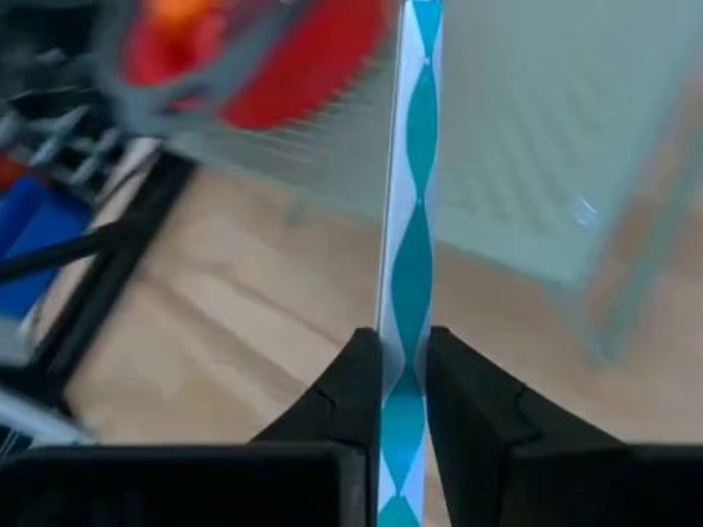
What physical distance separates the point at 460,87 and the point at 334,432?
22.0 cm

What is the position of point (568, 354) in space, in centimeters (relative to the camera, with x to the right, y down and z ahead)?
(14.3, 6.0, 31.0)

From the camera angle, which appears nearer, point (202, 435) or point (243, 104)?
point (243, 104)

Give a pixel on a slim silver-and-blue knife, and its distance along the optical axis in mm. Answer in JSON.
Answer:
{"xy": [409, 220], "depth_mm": 105}

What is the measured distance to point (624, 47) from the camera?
0.20m

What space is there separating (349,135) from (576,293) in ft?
0.49

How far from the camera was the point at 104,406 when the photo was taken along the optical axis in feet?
1.73

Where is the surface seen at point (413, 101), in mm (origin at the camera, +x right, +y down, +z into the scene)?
(14, -36, 106)

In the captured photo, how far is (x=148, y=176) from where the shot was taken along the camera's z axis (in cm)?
63.9

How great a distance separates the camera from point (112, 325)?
58.1 cm

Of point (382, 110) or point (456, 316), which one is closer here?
point (382, 110)

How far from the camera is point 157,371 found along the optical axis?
50.6 centimetres

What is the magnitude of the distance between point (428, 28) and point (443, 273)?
0.29 metres

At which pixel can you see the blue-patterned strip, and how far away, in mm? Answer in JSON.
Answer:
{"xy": [397, 384], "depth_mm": 97}

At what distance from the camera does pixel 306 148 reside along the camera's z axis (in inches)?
11.09

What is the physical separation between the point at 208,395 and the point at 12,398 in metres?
0.24

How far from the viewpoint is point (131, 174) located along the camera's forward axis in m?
0.68

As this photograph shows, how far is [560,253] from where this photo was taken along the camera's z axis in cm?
18.2

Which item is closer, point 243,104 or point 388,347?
point 388,347
